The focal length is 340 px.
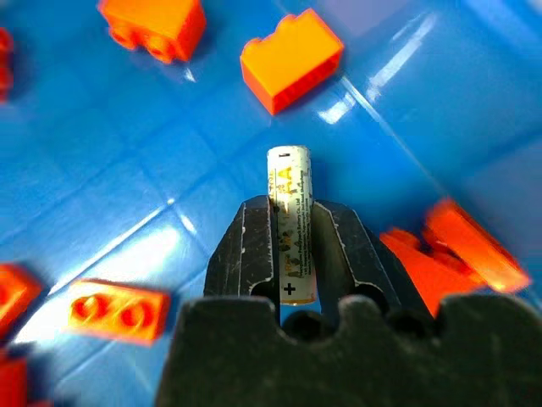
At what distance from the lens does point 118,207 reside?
0.13 m

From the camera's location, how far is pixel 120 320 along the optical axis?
112 mm

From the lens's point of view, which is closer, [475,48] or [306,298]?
[306,298]

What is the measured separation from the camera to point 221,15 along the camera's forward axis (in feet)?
0.45

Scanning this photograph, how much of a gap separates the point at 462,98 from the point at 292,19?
0.07 metres

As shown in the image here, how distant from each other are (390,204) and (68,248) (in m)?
0.12

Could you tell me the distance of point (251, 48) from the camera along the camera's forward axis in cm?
11.7

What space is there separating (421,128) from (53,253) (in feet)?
0.49

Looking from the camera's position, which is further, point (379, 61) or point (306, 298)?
point (379, 61)

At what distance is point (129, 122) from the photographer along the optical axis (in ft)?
0.43

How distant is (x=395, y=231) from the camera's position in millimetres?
112

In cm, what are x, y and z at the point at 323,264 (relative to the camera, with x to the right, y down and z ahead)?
(1.6, 1.7, 9.5)

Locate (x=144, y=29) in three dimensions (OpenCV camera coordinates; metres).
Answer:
(-0.044, -0.063, 0.120)

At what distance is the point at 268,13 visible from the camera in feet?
0.45

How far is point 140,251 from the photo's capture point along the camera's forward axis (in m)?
0.12

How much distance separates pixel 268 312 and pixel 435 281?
7.4 cm

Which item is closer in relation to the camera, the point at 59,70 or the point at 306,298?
the point at 306,298

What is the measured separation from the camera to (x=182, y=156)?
0.422ft

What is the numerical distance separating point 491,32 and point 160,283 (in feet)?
0.53

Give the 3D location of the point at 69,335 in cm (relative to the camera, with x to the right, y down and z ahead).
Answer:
(-7.2, 4.8, 12.0)

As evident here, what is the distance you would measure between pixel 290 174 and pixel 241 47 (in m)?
0.06
